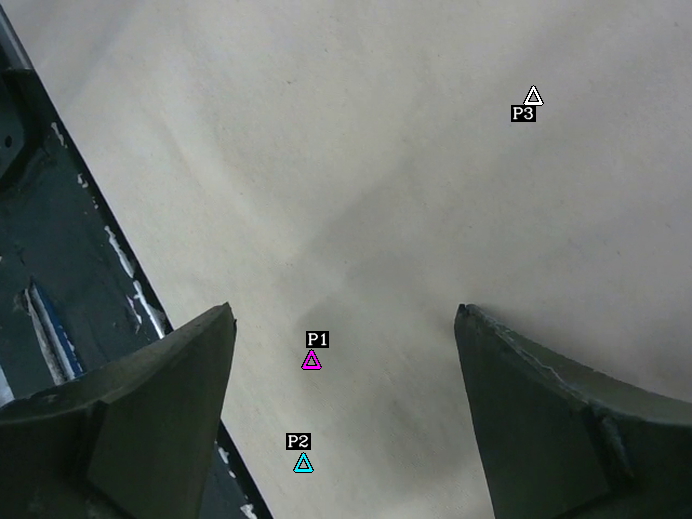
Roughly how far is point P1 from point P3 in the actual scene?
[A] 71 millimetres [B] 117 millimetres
B
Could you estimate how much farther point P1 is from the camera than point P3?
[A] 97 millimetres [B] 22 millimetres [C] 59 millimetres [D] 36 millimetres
D
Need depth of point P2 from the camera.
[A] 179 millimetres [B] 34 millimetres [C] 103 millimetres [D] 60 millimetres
A
